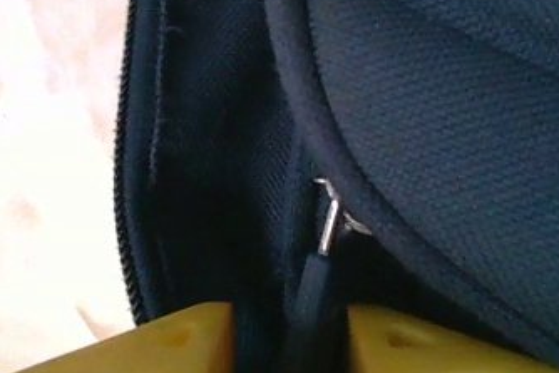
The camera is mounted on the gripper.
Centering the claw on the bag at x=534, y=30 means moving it three centimetres to the right and five centimetres up.
